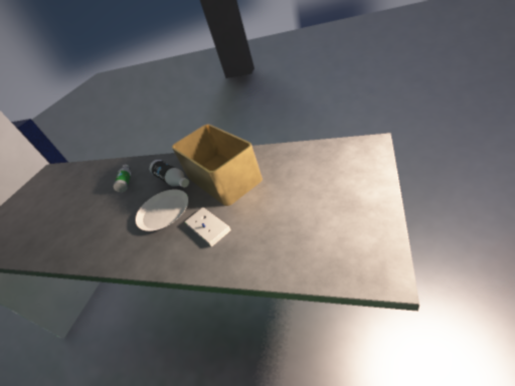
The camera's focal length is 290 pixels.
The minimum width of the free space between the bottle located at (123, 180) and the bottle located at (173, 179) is 9.9 cm.
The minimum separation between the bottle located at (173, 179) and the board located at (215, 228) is 13.9 cm.
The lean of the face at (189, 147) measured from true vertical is 0 deg.
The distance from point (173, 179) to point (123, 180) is 23.5 cm.
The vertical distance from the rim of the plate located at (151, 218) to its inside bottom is 1.3 cm.
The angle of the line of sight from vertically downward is 49 deg.
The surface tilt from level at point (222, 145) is 90 deg.
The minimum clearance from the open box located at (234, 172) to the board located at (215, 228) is 5.0 cm.
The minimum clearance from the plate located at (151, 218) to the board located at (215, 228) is 3.1 cm.
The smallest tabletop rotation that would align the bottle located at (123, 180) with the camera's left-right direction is 80 deg.
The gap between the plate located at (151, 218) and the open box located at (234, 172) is 5.4 cm.
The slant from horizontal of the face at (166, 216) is 1 deg.
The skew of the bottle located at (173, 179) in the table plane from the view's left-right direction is 43 deg.
